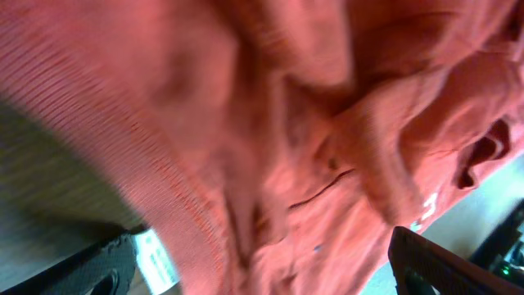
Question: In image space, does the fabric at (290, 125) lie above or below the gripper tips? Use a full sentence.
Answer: The fabric at (290, 125) appears above the gripper tips in the frame.

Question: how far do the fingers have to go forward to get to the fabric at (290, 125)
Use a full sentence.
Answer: In the pointing direction, the distance still to close between the jaws and the fabric at (290, 125) is 2.8 cm.

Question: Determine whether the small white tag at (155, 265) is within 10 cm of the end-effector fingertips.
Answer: Yes.

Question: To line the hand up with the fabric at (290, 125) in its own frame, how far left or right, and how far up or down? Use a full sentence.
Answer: To line the gripper up with the fabric at (290, 125) in its own frame, it should move 1.2 cm right and 3.4 cm up.

